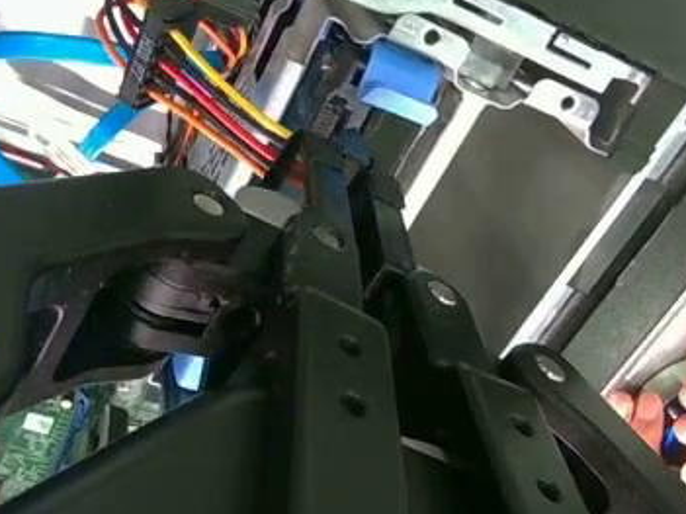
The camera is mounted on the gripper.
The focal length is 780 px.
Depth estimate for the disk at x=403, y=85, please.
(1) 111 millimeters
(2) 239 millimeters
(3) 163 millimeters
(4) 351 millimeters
3
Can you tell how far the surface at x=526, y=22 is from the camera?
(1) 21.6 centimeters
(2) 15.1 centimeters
2
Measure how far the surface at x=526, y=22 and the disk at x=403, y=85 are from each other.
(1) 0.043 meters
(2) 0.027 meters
2
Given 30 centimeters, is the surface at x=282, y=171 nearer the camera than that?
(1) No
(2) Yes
2
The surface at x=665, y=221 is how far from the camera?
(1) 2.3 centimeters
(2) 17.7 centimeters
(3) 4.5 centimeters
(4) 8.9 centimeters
2
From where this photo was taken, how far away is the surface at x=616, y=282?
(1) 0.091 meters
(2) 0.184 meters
2
